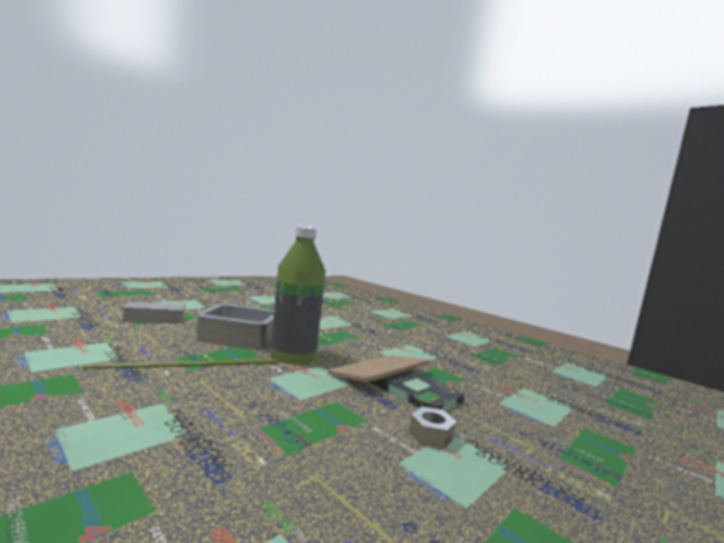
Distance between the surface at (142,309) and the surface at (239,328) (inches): 7
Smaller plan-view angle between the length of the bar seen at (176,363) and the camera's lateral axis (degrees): 22
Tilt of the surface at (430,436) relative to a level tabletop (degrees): 89
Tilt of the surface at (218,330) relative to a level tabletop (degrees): 90
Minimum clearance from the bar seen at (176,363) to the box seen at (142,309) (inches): 7
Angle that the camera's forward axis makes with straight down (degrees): 83
